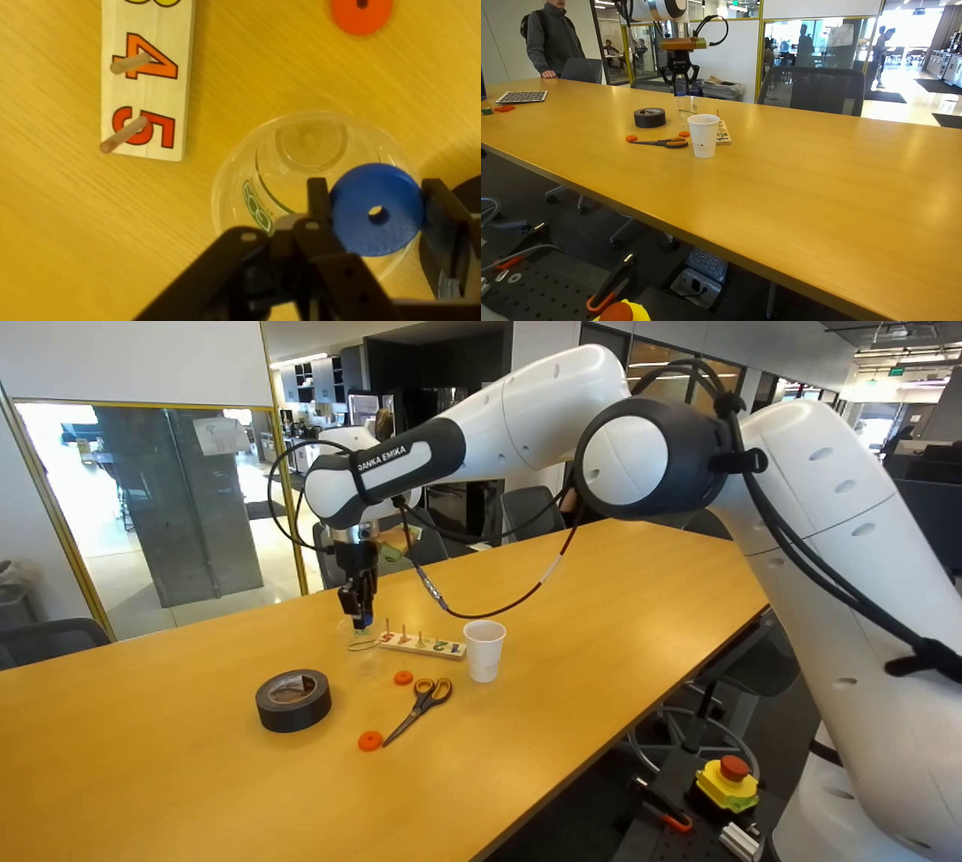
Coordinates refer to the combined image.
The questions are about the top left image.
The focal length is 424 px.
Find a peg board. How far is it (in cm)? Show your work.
Location: (159, 93)
Endpoints: (101, 48), (192, 49)
Apparent span = sqrt((192 - 101)^2 + (49 - 48)^2) = 91 px
Real span ≈ 5.5 cm
Depth = focal length * real span / apparent span = 424 * 5.5 / 91 = 25.6 cm
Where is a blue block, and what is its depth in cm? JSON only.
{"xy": [375, 238], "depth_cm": 16.3}
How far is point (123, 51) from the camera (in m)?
0.259
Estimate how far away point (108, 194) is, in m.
0.305
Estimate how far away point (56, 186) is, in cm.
30.3
